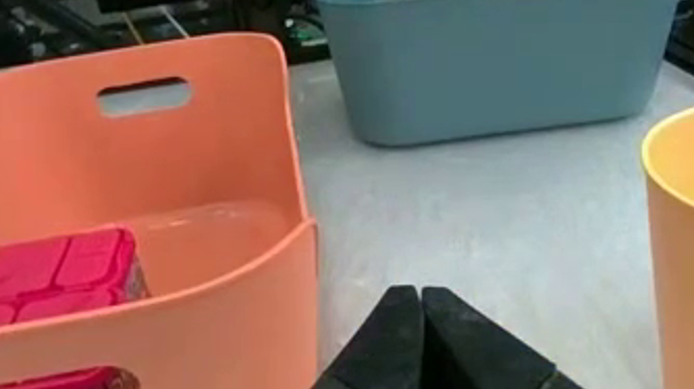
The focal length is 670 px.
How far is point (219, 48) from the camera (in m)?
0.424
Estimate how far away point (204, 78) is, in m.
0.430
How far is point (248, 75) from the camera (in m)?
0.425
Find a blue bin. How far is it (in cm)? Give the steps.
Pixel: (512, 59)
Edges: (335, 57), (673, 14)
Span in pixels = √((673 − 335)² + (57 − 14)²) = 341 px
Actual span ≈ 23.7 cm
Depth = focal length × actual span ÷ span in pixels = 670 × 23.7 ÷ 341 = 46.6 cm
